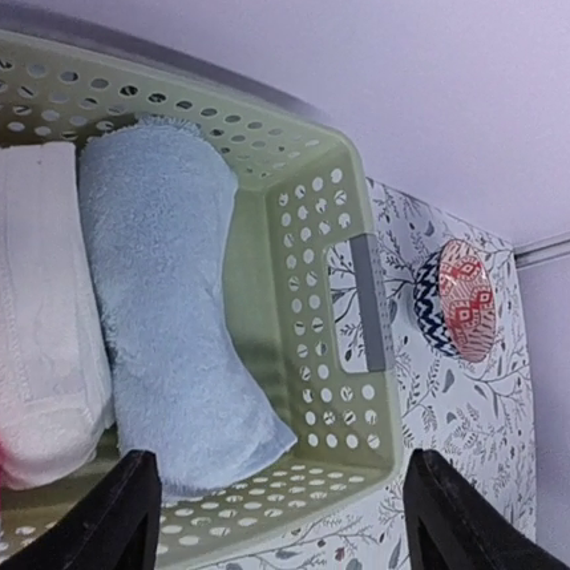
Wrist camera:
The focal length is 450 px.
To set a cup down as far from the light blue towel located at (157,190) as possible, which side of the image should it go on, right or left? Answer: right
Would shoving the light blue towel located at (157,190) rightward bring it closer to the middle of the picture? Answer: yes
